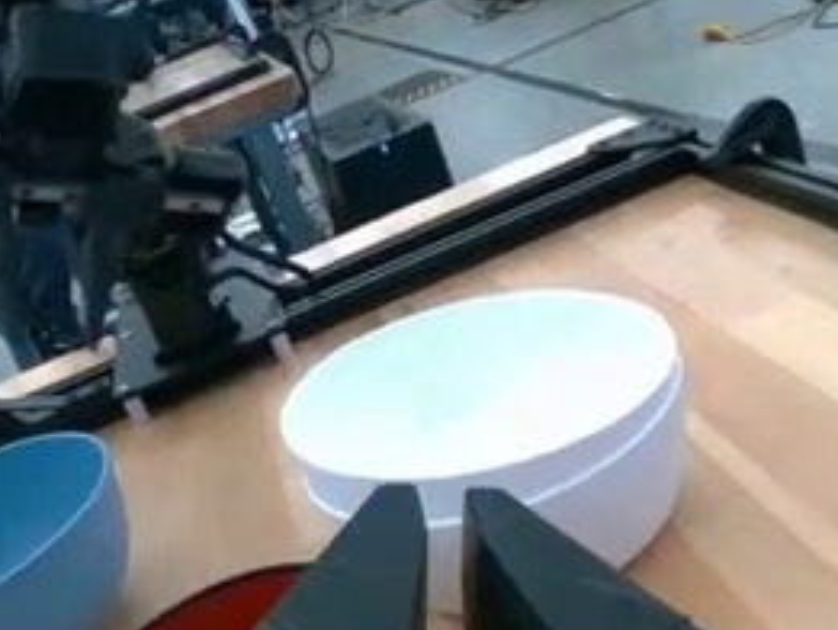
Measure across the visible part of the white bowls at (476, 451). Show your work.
Actual size ≈ 14.6 cm
Edges: (308, 500), (688, 390)
Apparent size = √((688 − 308)² + (500 − 390)²) = 396 px
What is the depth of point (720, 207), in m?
0.67
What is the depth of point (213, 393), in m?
0.71
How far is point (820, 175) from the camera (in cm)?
62.6
